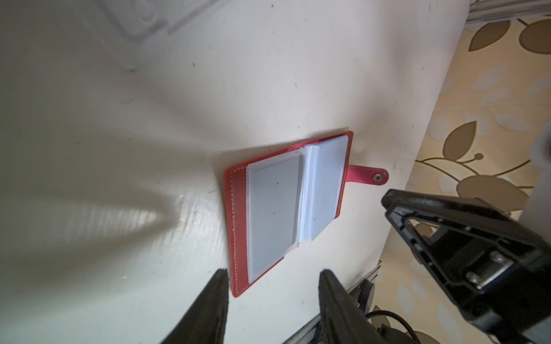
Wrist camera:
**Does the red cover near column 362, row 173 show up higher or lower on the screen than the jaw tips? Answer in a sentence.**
In the image, the red cover near column 362, row 173 appears higher than the jaw tips.

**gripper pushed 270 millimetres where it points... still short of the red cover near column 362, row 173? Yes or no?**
no

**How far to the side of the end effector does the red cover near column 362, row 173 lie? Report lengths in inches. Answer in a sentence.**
Taken left-right from the claw, the red cover near column 362, row 173 is located 4.2 inches right.

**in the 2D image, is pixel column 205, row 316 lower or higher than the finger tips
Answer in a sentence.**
Pixel column 205, row 316 is lower in the 2D image.

